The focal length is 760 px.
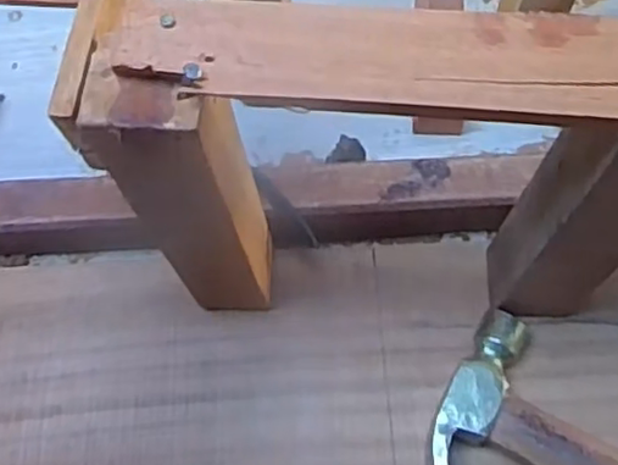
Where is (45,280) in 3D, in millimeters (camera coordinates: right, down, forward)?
(-161, 28, 475)

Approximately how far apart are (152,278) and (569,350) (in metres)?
0.25

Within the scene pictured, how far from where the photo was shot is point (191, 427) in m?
0.44

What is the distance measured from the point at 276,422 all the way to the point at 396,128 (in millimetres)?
212

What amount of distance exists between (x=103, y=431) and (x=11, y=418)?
0.05 metres

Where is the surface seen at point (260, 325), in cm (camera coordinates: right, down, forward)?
(-2.9, 5.4, 46.0)

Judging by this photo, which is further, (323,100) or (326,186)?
(326,186)

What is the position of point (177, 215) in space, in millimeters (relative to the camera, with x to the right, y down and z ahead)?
(-56, -8, 329)

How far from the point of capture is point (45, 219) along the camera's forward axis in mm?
461

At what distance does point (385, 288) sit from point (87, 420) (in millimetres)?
190

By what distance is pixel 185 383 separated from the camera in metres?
0.45

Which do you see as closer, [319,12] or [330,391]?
[319,12]

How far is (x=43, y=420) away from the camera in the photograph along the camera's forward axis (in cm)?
44.9

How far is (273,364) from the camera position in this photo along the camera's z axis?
0.45 meters

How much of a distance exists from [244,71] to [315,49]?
2.6cm

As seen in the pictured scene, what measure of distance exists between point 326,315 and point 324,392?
0.04m

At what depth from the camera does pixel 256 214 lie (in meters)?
0.40

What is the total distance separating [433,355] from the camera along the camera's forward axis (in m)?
0.45

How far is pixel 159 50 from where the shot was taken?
26.4 centimetres

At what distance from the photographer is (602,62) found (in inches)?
9.96

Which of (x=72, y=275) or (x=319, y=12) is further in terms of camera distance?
(x=72, y=275)
